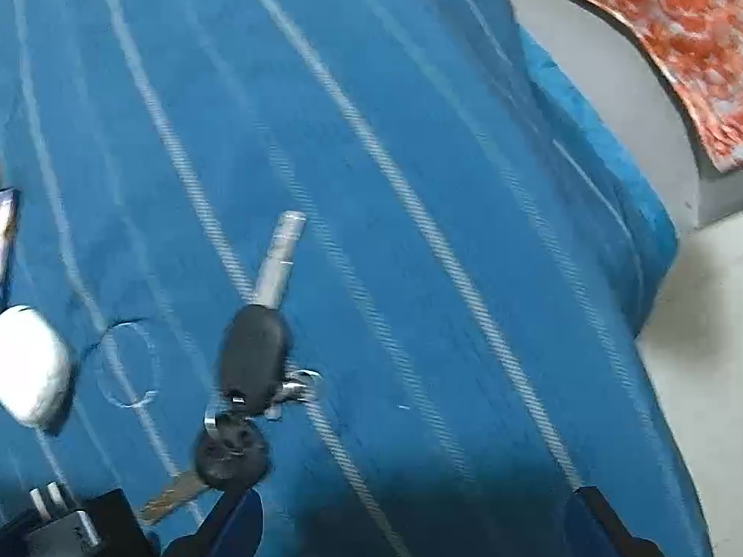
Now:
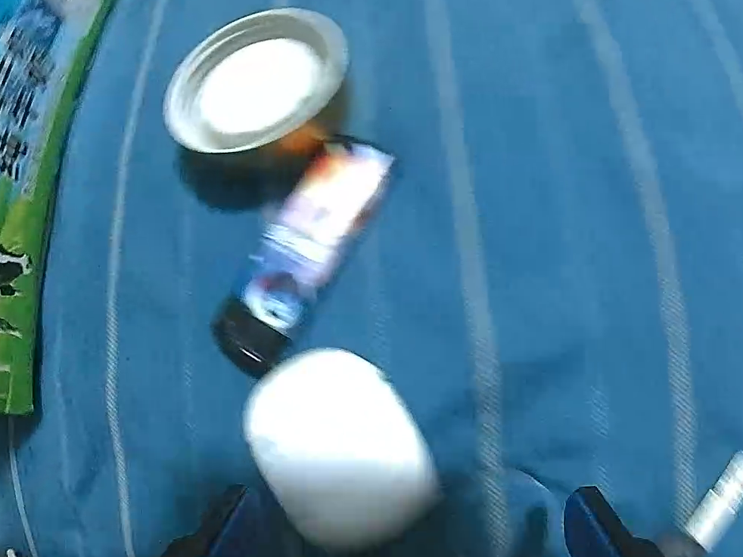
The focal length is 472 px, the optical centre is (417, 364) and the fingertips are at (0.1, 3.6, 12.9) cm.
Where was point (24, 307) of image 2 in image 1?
out of view
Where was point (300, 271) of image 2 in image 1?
out of view
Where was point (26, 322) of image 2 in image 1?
out of view
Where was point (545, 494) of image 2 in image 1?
[137, 329]
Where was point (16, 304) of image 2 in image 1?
out of view
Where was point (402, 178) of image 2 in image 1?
[25, 196]
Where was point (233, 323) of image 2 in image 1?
out of view
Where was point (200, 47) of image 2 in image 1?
out of view
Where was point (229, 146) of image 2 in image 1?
out of view
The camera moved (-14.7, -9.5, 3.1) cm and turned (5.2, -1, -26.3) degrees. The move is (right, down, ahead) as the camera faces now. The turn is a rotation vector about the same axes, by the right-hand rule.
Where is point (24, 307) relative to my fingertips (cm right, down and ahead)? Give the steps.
In image 1: out of view, so can't triangulate
Depth ≈ 14.8 cm
Right of the camera ≈ -16.8 cm
Down from the camera ≈ -2.4 cm
Offset = (right, down, depth) - fingertips = (-16.8, -2.4, 14.8) - (0.1, 3.6, 12.9) = (-16.9, -6.0, 1.9) cm
Between the fingers? no
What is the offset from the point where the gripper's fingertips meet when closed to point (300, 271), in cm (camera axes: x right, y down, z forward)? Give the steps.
In image 1: out of view, so can't triangulate
Depth ≈ 15.0 cm
Right of the camera = (x - centre x) * depth / focal length = (300 - 417) * 15.0 / 472 = -3.7 cm
Down from the camera = (y - centre y) * depth / focal length = (271 - 364) * 15.0 / 472 = -3.0 cm
Offset = (right, down, depth) - fingertips = (-3.7, -3.0, 15.0) - (0.1, 3.6, 12.9) = (-3.8, -6.6, 2.1) cm
Between the fingers? no
